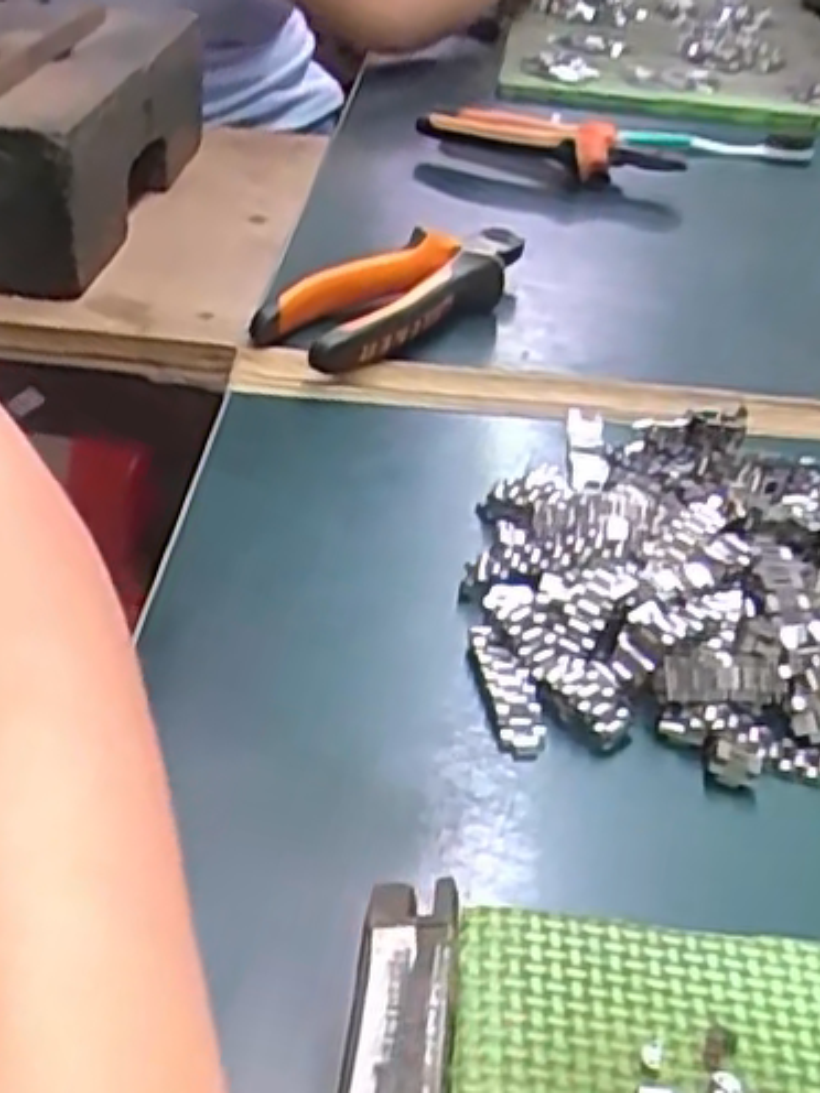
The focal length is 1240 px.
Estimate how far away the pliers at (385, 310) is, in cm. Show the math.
Opposite edges: (257, 346), (515, 234)
Physical size across the view ~ 12.4 cm
Size in the image = sqrt((515 - 257)**2 + (346 - 234)**2) = 281 px
Depth = focal length * physical size / size in the image = 1240 * 12.4 / 281 = 54.7 cm
